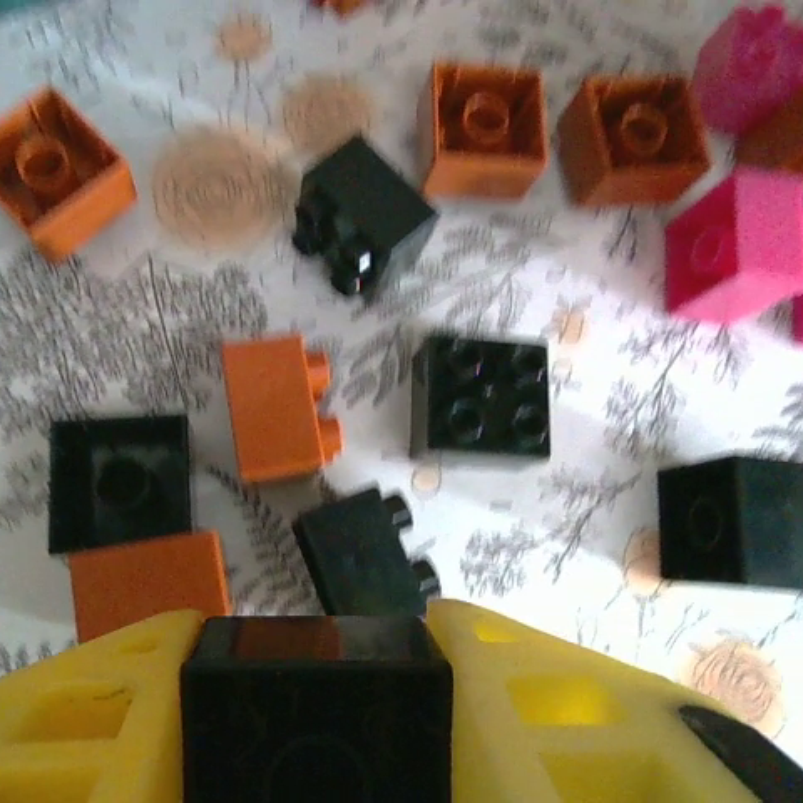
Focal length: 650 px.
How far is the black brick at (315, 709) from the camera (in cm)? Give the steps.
True span ~ 2.9 cm
Endpoints: (181, 709), (450, 709)
Span in pixels = 450 - 181 = 269 px
Distance = focal length * true span / span in pixels = 650 * 2.9 / 269 = 7.0 cm
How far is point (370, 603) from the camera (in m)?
0.138
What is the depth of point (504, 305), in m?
0.191
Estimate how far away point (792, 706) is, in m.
0.170
